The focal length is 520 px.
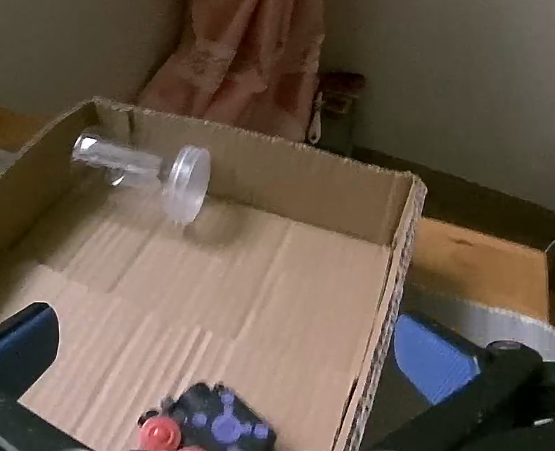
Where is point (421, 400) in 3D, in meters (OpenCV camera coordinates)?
(0.088, 0.105, 0.295)

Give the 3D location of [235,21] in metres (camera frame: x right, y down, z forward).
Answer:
(-0.065, -0.336, 0.819)

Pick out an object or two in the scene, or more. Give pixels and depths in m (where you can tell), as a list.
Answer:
- shallow cardboard box [394, 291]: 0.246 m
- clear plastic jar [147, 171]

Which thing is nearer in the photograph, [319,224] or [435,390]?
[435,390]

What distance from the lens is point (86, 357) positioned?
0.279 metres

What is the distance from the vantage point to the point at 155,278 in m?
0.328

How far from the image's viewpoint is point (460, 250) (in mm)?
388

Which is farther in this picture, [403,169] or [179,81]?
[403,169]

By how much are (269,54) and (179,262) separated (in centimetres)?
60.5

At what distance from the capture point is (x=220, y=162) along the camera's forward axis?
1.195 feet

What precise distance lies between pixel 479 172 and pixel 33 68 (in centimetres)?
102.2

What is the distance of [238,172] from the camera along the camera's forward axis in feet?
1.199

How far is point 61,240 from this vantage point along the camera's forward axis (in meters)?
0.340

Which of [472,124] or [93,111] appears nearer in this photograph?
[93,111]

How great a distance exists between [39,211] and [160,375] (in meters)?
0.155

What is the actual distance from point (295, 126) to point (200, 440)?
801mm

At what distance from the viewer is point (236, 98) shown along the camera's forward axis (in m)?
0.862

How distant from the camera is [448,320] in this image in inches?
13.35
